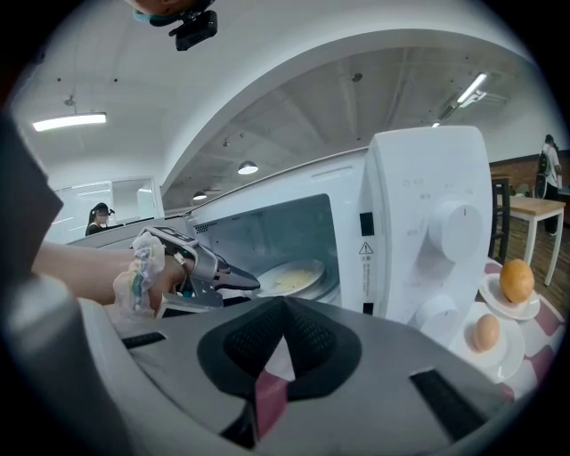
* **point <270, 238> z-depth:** 48.7 centimetres
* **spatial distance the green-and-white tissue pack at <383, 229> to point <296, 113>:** not in this picture
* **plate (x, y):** <289, 277>
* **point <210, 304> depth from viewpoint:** 10.5 centimetres
